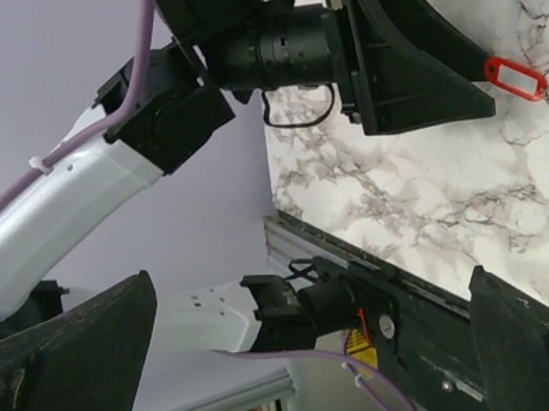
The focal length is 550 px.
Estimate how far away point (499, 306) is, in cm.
12.2
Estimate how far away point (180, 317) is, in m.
0.540
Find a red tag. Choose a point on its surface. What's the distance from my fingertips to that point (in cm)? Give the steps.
Where the fingertips would meet: pixel (311, 281), depth ≈ 14.9 cm
Red tag: pixel (506, 75), depth ≈ 39.0 cm
Forward = object depth − fingertip depth = 39.0 − 14.9 = 24.1 cm
Right of the fingertips ≈ 12.8 cm
Down from the fingertips ≈ -11.4 cm
Straight-line distance = √(forward² + right² + down²) = √(24.1² + 12.8² + (-11.4)²) = 29.6 cm
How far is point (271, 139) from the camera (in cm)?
83.7
